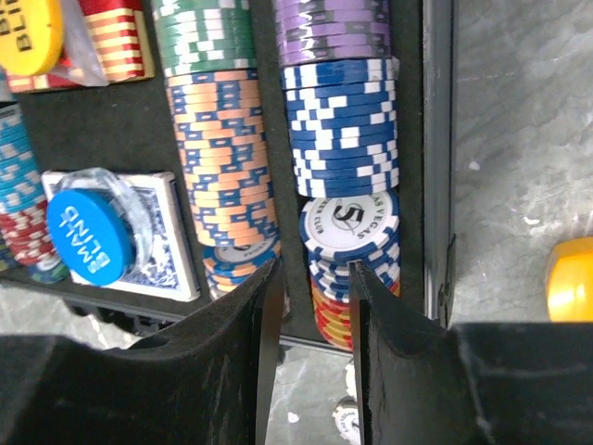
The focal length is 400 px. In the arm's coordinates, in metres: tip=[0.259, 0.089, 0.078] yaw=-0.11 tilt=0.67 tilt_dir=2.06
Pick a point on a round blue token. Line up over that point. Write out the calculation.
Round blue token: at (91, 236)
Going straight down, the gripper lands at: (325, 262)
Gap right in the picture ~ -0.115 m
Gap up in the picture ~ -0.003 m
Picture right, in the arm's axes = (cos(yaw), sin(yaw)) = (cos(-0.11), sin(-0.11)) = (0.994, -0.110)
Picture up, in the arm's axes = (-sin(yaw), cos(yaw)) = (0.110, 0.994)
Move = gap right * picture right + gap up * picture up = -0.115 * (0.994, -0.110) + (-0.003) * (0.110, 0.994) = (-0.115, 0.010) m
Target = tip + move = (0.259, 0.089) + (-0.115, 0.010) = (0.144, 0.099) m
Length of the move = sqrt((-0.115)**2 + 0.010**2) = 0.115 m
Already lined up (within 0.02 m)? 0.115 >= 0.02, so no
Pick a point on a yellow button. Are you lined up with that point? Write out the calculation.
Yellow button: at (19, 23)
Going straight down, the gripper lands at: (325, 262)
Gap right in the picture ~ -0.126 m
Gap up in the picture ~ 0.089 m
Picture right, in the arm's axes = (cos(yaw), sin(yaw)) = (cos(-0.11), sin(-0.11)) = (0.994, -0.110)
Picture up, in the arm's axes = (-sin(yaw), cos(yaw)) = (0.110, 0.994)
Move = gap right * picture right + gap up * picture up = -0.126 * (0.994, -0.110) + 0.089 * (0.110, 0.994) = (-0.115, 0.102) m
Target = tip + move = (0.259, 0.089) + (-0.115, 0.102) = (0.144, 0.191) m
Length of the move = sqrt((-0.115)**2 + 0.102**2) = 0.154 m
Lined up (within 0.02 m)? 0.154 >= 0.02, so no
